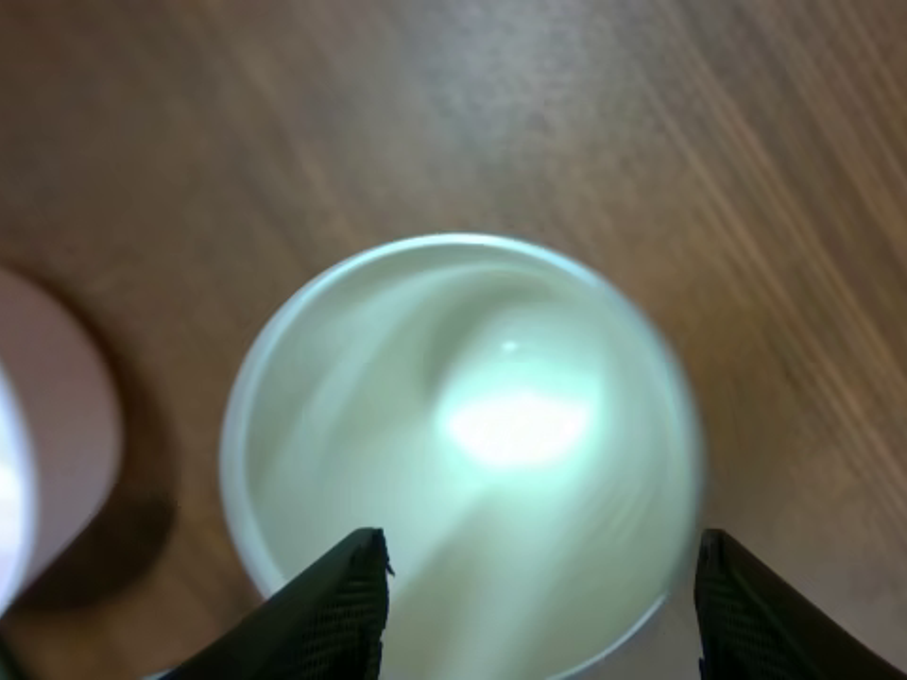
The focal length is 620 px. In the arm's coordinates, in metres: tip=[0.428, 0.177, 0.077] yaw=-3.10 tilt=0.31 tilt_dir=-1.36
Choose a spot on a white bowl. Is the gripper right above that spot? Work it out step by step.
White bowl: pixel (462, 414)
Going straight down, the gripper lands at: (557, 416)
Error right in the image ≈ -0.027 m
Error up in the image ≈ 0.000 m
Image right, in the arm's axes = (cos(yaw), sin(yaw)) = (cos(-3.10), sin(-3.10)) = (-0.999, -0.042)
Image up, in the arm's axes = (-sin(yaw), cos(yaw)) = (0.042, -0.999)
Move = error right × image right + error up × image up = -0.027 × (-0.999, -0.042) + 0.000 × (0.042, -0.999) = (0.027, 0.001) m
Target = tip + move = (0.428, 0.177) + (0.027, 0.001) = (0.455, 0.178) m
Length of the move = √(0.027² + 0.001²) = 0.027 m
Lined up (within 0.02 m)? 0.027 ≥ 0.02, so no
